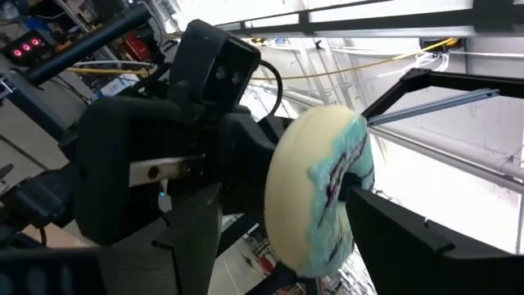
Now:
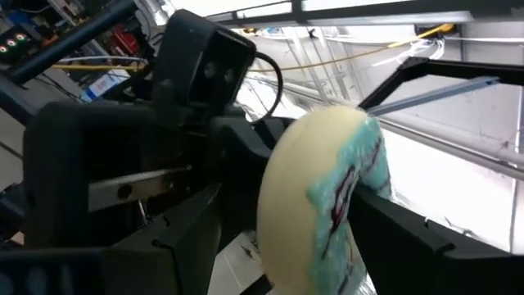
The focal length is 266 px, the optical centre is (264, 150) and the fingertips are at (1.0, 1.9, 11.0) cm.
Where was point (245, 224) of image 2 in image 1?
[252, 206]
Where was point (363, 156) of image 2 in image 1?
[353, 146]
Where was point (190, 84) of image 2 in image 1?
[203, 85]
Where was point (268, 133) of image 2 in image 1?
[271, 130]
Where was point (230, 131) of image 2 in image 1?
[239, 126]
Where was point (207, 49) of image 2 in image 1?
[219, 55]
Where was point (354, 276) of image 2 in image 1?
[343, 246]
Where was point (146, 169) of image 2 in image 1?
[168, 155]
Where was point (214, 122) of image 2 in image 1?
[226, 117]
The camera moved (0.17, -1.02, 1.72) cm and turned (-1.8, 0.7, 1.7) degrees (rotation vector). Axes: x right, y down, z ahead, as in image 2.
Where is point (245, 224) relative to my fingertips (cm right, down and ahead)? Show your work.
Same point in image 1: (252, 206)
Lens distortion: small
Without the rotation = (252, 206) rotated by (1.8, -0.7, -1.7) degrees = (250, 198)
Parallax in y = 198 - 224 = -26 px
Pixels from centre = 198 - 150 = 48 px
Depth = (focal length · move down - pixels from centre · move ahead) / parallax = (266 · (-1.02) - 48 · 1.72) / (-26) = (-271.32 - 82.56) / (-26) = -353.88 / (-26) = 13.6 cm
Right of the camera = (x - centre x) · depth / focal length = (245 - 264) · 13.6 / 266 = -1.0 cm
Down from the camera = (y - centre y) · depth / focal length = (224 - 150) · 13.6 / 266 = 3.8 cm
Offset = (right, down, depth) - fingertips = (-1.0, 3.8, 13.6) - (1.0, 1.9, 11.0) = (-2.0, 1.9, 2.6) cm
Between the fingers? no
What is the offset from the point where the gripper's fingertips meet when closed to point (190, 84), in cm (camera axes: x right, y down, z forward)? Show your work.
Same point in image 1: (203, 85)
Lens distortion: small
Without the rotation = (203, 85) rotated by (1.8, -0.7, -1.7) degrees = (197, 78)
Parallax in x = 197 - 190 = 7 px, too small to triangulate
Estimated depth ≈ 15.0 cm
Right of the camera = (x - centre x) · depth / focal length = (190 - 264) · 15.0 / 266 = -4.2 cm
Down from the camera = (y - centre y) · depth / focal length = (84 - 150) · 15.0 / 266 = -3.7 cm
Offset = (right, down, depth) - fingertips = (-4.2, -3.7, 15.0) - (1.0, 1.9, 11.0) = (-5.2, -5.6, 4.0) cm
Between the fingers? no
